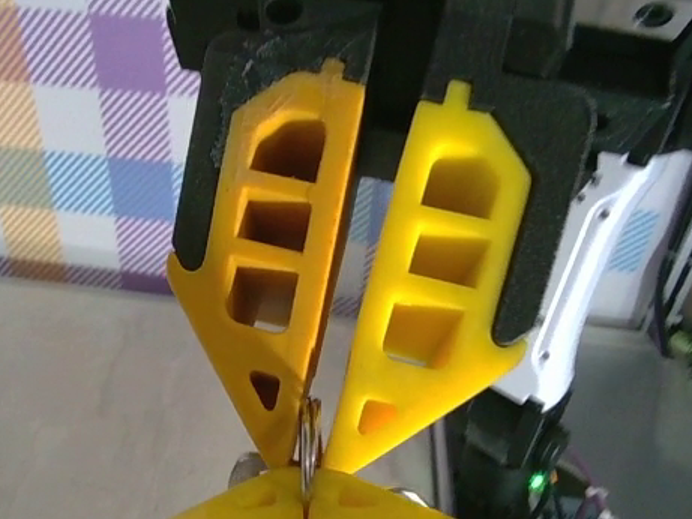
- Camera-to-point at (258,377) range in millimeters? Number only.
= 92
- What's the additional depth of the point at (530,368) compared with the point at (257,210) in millimeters? Number only.
= 347
- Which is at less depth: the point at (137,45) or the point at (282,77)?
= point at (282,77)
- How much distance separates the camera from the point at (87,438) in millimeters? Number only.
= 560
- What is the distance between the camera and the point at (386,110) in millimeters? Number only.
= 125
